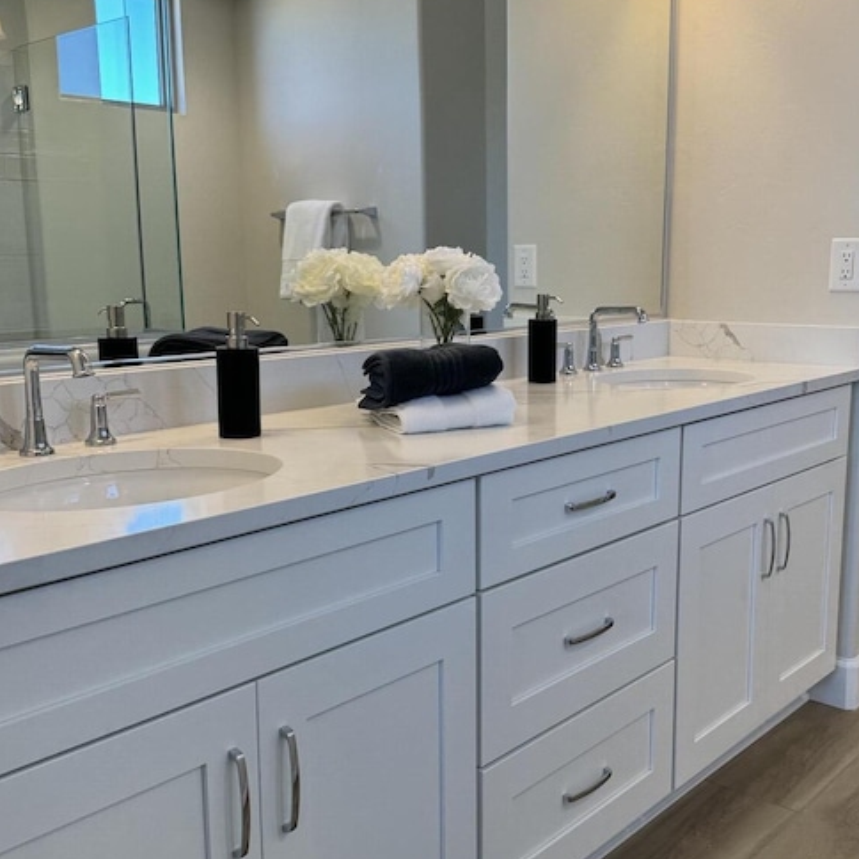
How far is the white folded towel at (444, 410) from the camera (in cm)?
167.8
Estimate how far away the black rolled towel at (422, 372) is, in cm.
166.6
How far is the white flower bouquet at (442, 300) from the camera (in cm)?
190.9
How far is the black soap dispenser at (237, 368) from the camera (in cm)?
158.6
